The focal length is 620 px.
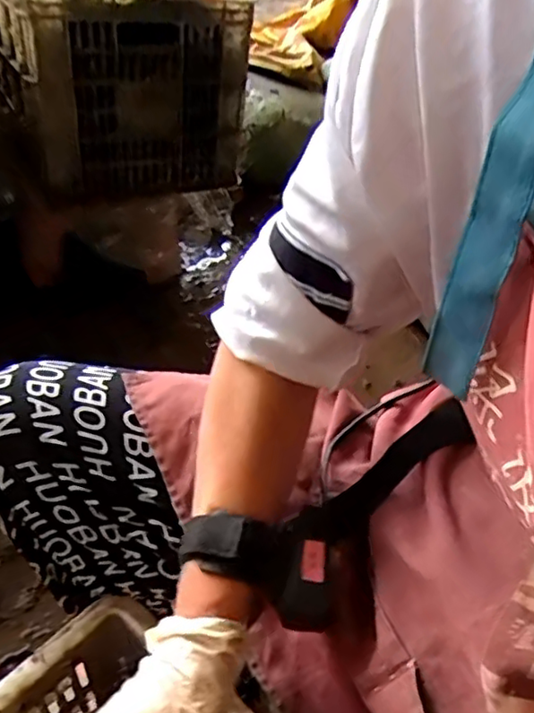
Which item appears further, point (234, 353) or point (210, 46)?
point (210, 46)

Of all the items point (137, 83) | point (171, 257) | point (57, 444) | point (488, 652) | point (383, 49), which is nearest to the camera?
point (383, 49)

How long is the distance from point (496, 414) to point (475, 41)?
138mm

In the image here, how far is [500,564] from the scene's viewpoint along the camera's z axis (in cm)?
30.5

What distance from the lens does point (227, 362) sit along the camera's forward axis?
1.221 feet

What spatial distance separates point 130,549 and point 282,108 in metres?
1.264

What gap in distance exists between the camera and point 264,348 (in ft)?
1.170

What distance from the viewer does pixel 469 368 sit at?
0.252m

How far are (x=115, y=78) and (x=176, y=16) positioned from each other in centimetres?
11.8

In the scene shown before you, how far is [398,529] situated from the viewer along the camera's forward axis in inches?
14.42

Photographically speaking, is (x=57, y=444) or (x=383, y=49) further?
(x=57, y=444)

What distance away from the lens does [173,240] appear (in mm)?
1228

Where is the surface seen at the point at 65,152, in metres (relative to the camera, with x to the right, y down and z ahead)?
(-0.299, -0.301, 0.951)

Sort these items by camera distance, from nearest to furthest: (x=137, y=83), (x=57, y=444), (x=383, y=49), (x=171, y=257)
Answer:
(x=383, y=49)
(x=57, y=444)
(x=137, y=83)
(x=171, y=257)

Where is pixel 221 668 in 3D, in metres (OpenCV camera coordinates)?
(-0.023, 0.161, 0.308)

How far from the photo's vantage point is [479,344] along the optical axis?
24.4 cm

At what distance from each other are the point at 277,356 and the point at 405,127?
14.7cm

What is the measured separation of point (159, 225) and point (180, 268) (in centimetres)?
14.0

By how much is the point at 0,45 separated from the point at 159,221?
0.354 metres

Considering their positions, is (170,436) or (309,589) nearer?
(309,589)

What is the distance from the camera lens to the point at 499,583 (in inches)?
11.83

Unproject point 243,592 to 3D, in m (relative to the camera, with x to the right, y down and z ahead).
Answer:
(-0.013, 0.130, 0.332)

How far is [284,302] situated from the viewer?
1.130 ft
